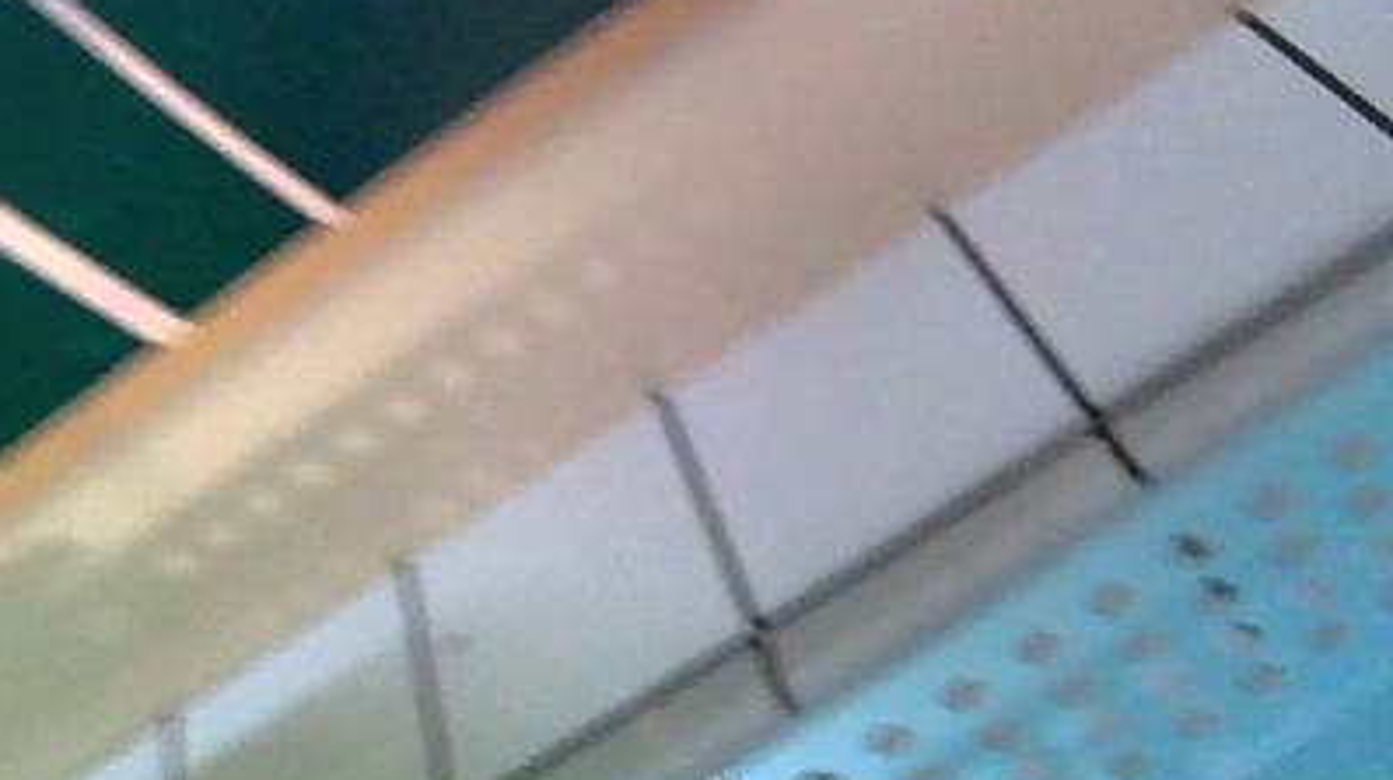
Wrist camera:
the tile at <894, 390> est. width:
0.092 metres
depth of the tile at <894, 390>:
0.377 metres
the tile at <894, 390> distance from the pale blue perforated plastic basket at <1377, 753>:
0.156 metres
